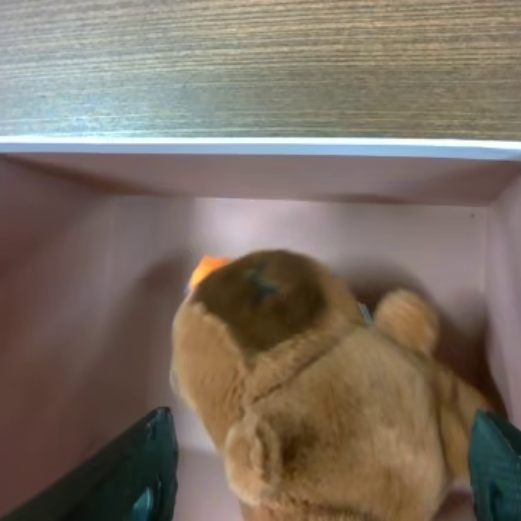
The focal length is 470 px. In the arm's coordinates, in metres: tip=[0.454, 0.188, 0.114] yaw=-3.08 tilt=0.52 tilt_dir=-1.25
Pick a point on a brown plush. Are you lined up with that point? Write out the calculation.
Brown plush: at (326, 400)
Where the gripper would land: (344, 397)
Gap right in the image ≈ -0.005 m
Gap up in the image ≈ -0.001 m
Image right, in the arm's axes = (cos(yaw), sin(yaw)) = (cos(-3.08), sin(-3.08)) = (-0.998, -0.062)
Image up, in the arm's axes = (-sin(yaw), cos(yaw)) = (0.062, -0.998)
Move = gap right * image right + gap up * image up = -0.005 * (-0.998, -0.062) + (-0.001) * (0.062, -0.998) = (0.005, 0.001) m
Goal = tip + move = (0.454, 0.188) + (0.005, 0.001) = (0.459, 0.189) m
Length of the move = sqrt(0.005^2 + 0.001^2) = 0.005 m
Lined up (within 0.02 m)? 0.005 < 0.02, so yes
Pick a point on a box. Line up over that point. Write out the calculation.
Box: at (81, 222)
Where the gripper would land: (344, 397)
Gap right in the image ≈ -0.133 m
Gap up in the image ≈ 0.060 m
Image right, in the arm's axes = (cos(yaw), sin(yaw)) = (cos(-3.08), sin(-3.08)) = (-0.998, -0.062)
Image up, in the arm's axes = (-sin(yaw), cos(yaw)) = (0.062, -0.998)
Move = gap right * image right + gap up * image up = -0.133 * (-0.998, -0.062) + 0.060 * (0.062, -0.998) = (0.136, -0.052) m
Goal = tip + move = (0.454, 0.188) + (0.136, -0.052) = (0.590, 0.136) m
Length of the move = sqrt(0.136^2 + (-0.052)^2) = 0.146 m
Lined up to begin with (within 0.02 m)? 0.146 >= 0.02, so no
